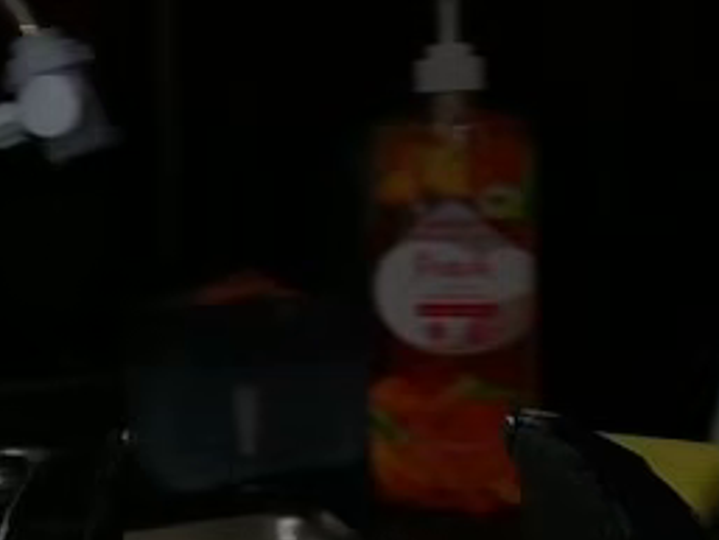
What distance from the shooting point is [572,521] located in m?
0.10

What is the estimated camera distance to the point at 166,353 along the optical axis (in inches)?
25.69

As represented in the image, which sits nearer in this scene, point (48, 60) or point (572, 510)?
point (572, 510)

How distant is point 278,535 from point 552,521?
567mm

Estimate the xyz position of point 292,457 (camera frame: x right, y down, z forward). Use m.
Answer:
(-0.041, 0.112, 0.685)

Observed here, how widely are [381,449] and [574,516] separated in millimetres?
537

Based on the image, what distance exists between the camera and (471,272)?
0.60 metres

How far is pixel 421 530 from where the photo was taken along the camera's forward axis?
603mm

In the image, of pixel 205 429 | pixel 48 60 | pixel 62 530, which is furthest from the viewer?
pixel 205 429

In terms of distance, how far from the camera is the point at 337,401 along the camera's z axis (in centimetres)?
69.0

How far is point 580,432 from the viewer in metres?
0.10

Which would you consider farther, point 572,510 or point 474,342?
point 474,342

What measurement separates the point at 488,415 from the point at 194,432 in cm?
17.2

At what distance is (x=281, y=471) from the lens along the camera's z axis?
683 millimetres

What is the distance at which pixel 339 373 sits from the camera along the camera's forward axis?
0.69 meters

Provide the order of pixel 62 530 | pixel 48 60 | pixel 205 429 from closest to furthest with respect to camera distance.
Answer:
pixel 62 530, pixel 48 60, pixel 205 429

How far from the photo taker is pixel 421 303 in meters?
0.61

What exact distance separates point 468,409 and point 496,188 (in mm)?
117

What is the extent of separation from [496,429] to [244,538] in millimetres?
156

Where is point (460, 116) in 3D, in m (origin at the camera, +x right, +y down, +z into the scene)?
(0.051, -0.080, 0.604)

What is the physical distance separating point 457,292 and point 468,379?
1.83 inches

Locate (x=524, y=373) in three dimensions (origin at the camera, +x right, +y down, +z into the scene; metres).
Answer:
(0.086, 0.054, 0.615)
